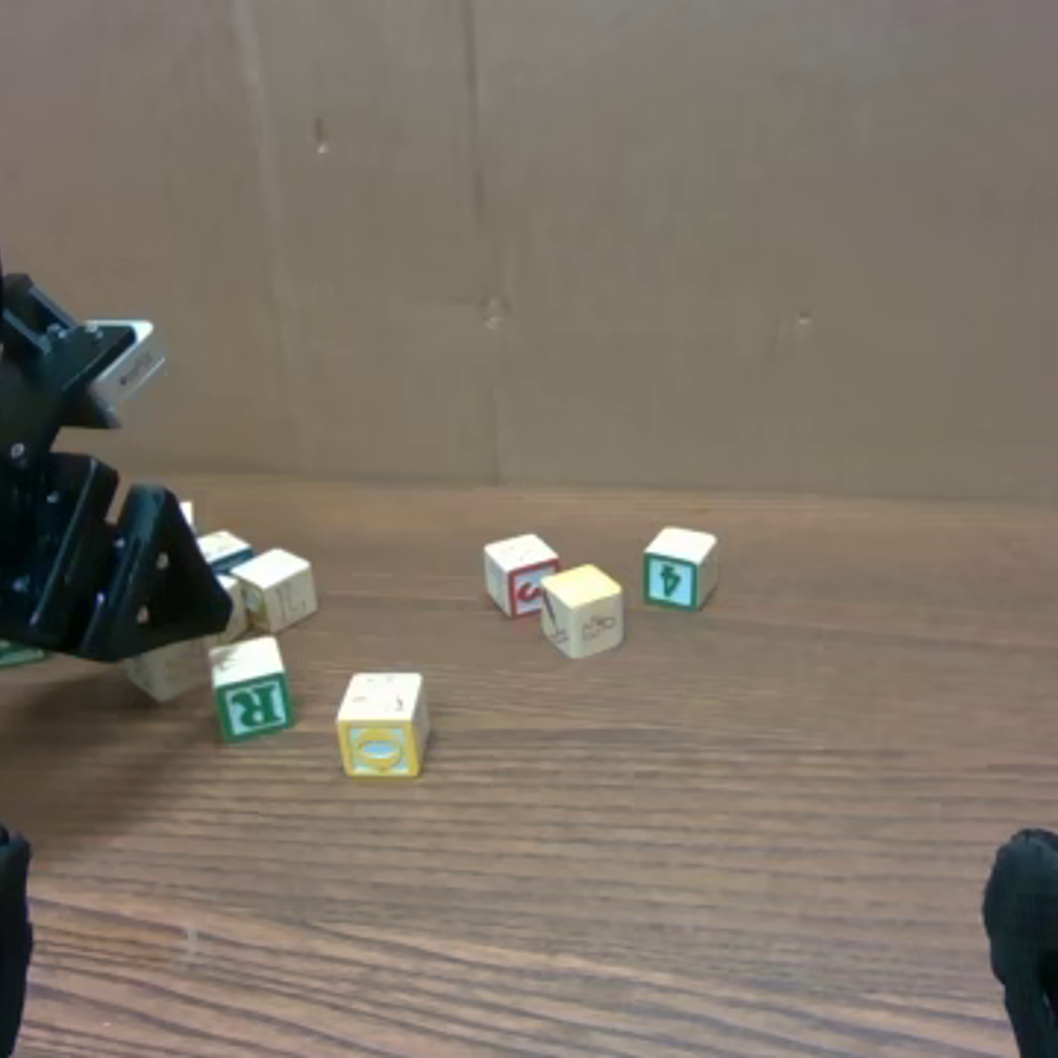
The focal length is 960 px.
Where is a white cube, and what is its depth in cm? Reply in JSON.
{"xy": [277, 577], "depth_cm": 48.1}
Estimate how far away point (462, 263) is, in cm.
59.3
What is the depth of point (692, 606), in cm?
48.6
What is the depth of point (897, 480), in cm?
59.4
